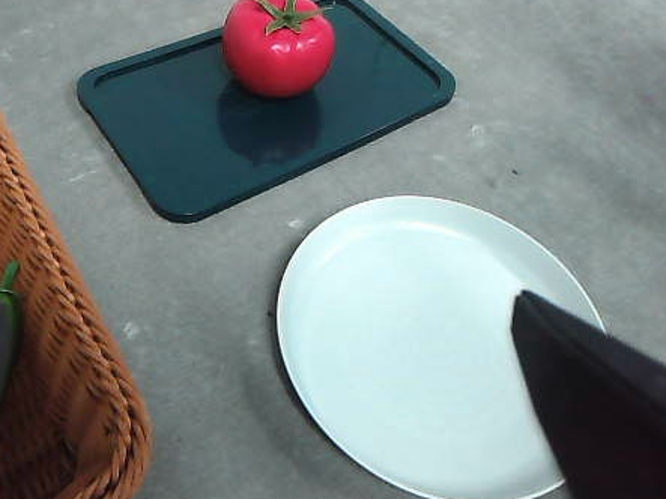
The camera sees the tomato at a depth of 48.0cm.
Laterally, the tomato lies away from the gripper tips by 1.0cm to the right.
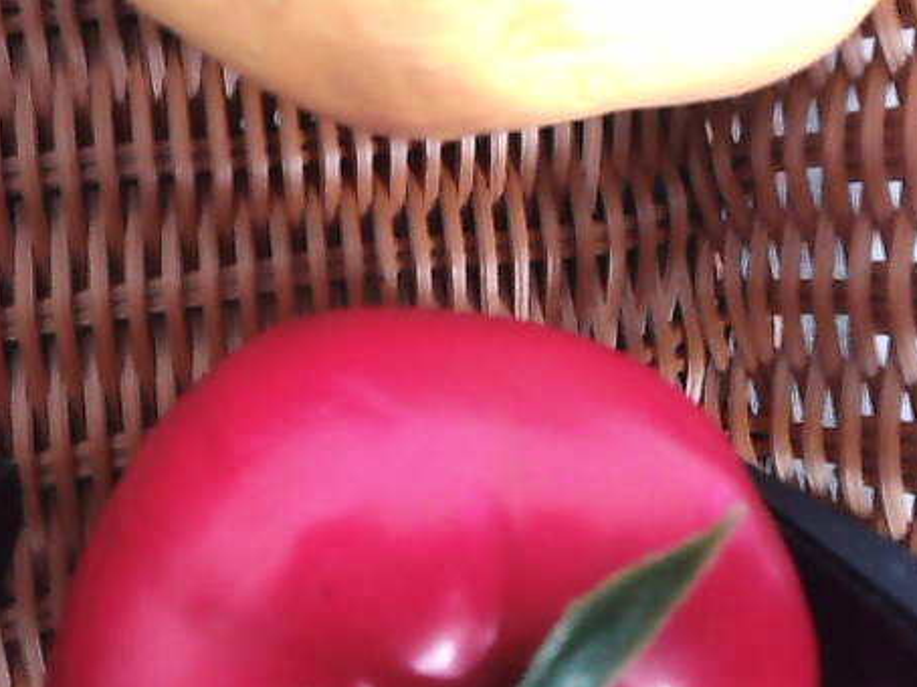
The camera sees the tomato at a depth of 7.5cm.
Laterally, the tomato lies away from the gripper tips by 0.5cm to the right.
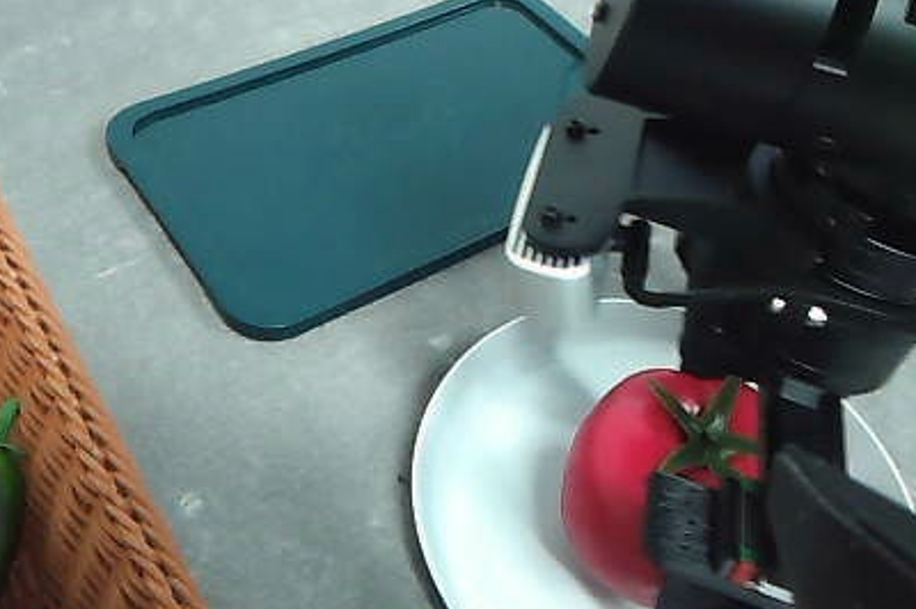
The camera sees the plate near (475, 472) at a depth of 40.0cm.
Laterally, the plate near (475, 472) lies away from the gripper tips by 3.2cm to the right.
